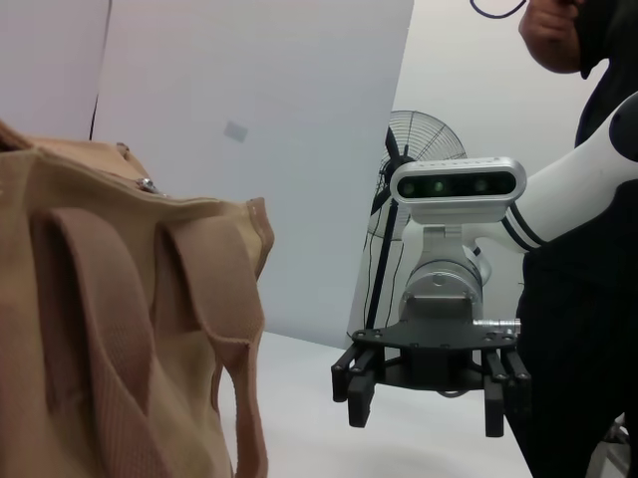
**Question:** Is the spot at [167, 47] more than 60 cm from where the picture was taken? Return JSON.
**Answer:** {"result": true}

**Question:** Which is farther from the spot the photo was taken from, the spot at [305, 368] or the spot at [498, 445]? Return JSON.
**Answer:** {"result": "spot at [305, 368]"}

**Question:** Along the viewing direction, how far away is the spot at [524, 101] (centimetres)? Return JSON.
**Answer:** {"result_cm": 242.4}

